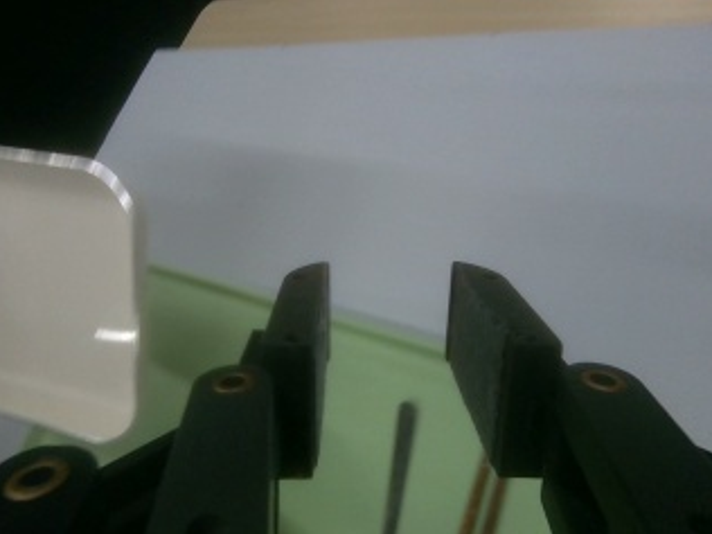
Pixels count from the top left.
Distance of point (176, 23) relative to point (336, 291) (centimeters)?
~48.3 cm
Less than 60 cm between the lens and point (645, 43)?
Yes
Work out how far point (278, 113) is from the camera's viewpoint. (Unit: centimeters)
I'd estimate 41.5 cm.
